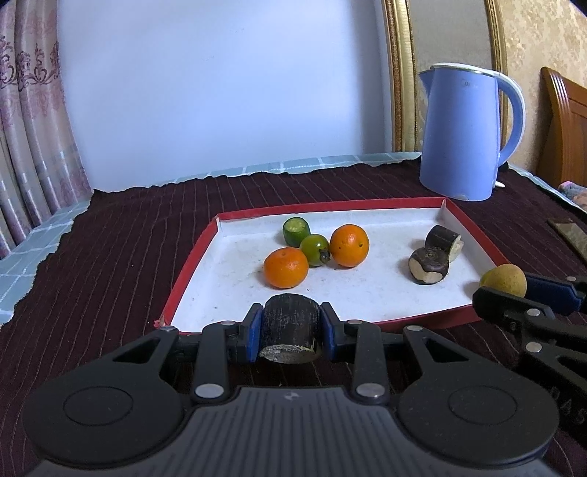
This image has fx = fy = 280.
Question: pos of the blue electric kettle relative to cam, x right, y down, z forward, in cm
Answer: 28.2, -14.6, 37.2

